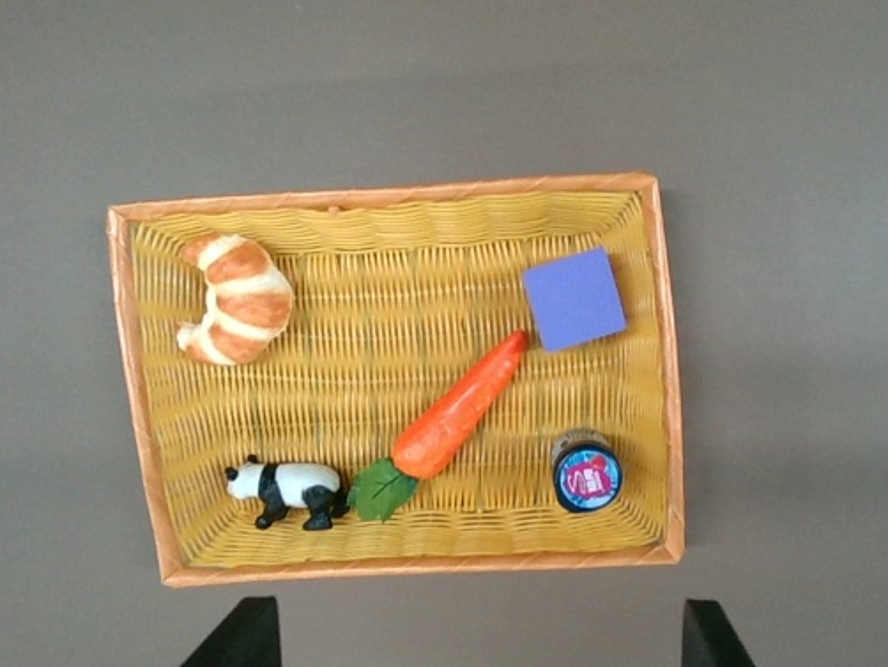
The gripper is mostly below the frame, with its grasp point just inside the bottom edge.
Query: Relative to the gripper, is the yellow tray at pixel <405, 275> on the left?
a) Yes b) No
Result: a
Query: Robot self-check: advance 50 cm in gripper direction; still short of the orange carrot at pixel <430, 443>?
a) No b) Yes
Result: a
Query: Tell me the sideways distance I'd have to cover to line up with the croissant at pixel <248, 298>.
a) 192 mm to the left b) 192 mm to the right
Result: a
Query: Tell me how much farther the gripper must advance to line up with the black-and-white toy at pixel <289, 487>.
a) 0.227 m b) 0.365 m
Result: b
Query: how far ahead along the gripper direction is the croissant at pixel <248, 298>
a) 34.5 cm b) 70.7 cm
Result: a
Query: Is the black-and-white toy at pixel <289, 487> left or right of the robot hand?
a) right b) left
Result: b
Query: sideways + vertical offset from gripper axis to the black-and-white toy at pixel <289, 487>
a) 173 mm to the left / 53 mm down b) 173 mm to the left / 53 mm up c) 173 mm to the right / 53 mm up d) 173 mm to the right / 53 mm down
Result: a
